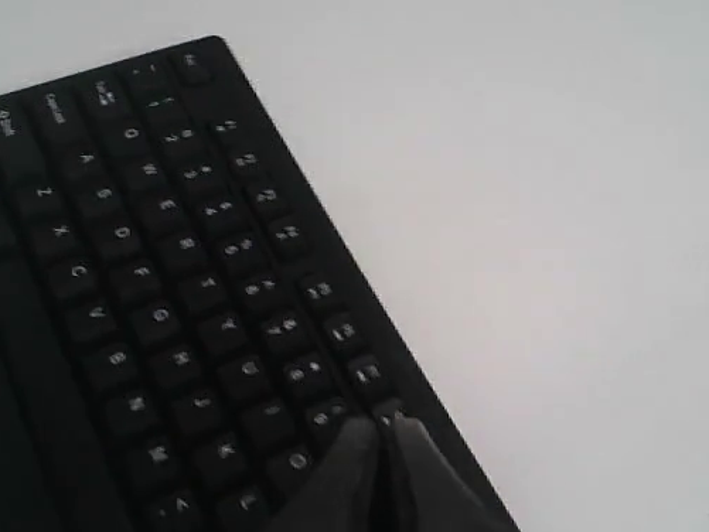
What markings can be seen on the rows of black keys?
They are marked with pale letters, numbers and symbols.
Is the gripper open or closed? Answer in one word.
Closed
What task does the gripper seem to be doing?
It seems to be reaching down to press a key on a keyboard.
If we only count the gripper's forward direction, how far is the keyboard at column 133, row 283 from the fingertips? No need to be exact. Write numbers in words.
one hundred forty-four millimetres
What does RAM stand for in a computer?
RAM stands for random-access memory.
